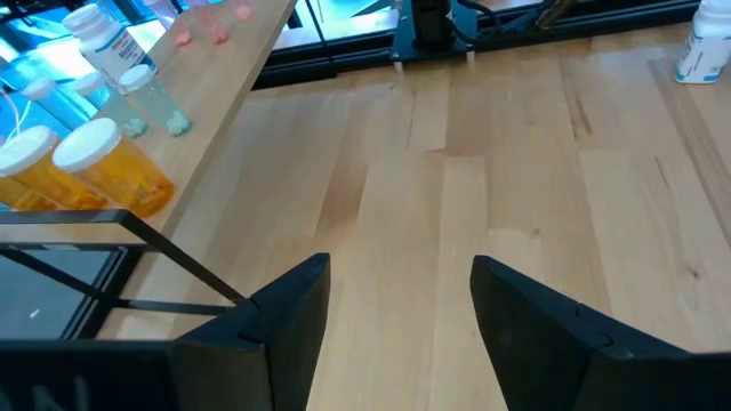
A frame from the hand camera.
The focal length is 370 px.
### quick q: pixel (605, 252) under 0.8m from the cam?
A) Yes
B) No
A) Yes

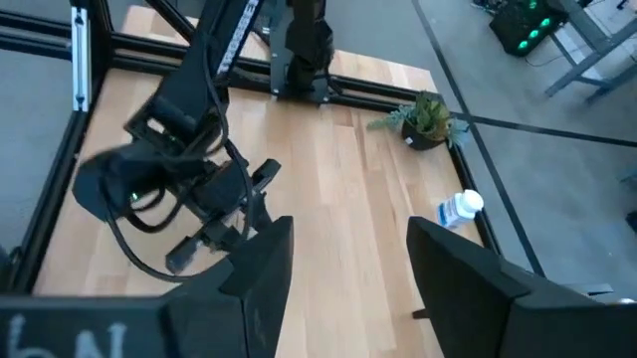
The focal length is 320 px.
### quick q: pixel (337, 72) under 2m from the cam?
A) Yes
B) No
A) Yes

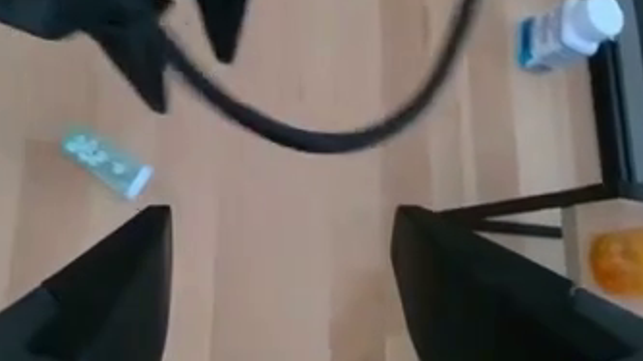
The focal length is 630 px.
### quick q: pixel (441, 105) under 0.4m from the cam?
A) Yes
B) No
B) No

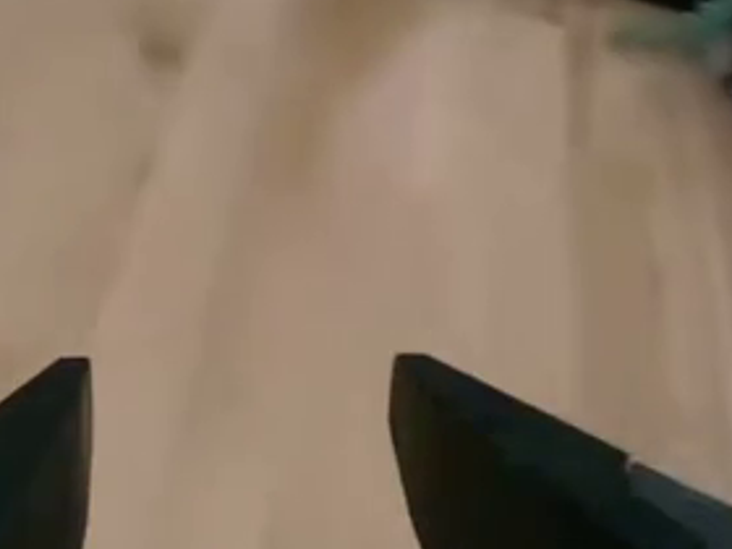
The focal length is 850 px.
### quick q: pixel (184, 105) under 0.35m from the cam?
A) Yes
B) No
B) No

